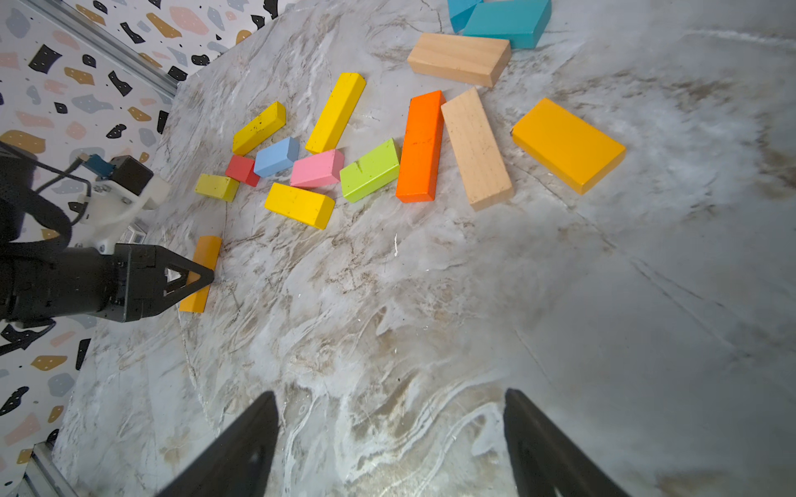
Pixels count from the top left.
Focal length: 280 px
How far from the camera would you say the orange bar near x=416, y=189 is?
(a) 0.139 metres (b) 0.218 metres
(b) 0.218 metres
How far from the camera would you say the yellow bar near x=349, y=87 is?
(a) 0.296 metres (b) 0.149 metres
(a) 0.296 metres
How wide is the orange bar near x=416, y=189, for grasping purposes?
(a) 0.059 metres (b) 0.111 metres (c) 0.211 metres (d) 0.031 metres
(d) 0.031 metres
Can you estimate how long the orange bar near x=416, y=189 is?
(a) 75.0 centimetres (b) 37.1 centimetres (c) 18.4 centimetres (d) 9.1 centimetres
(d) 9.1 centimetres
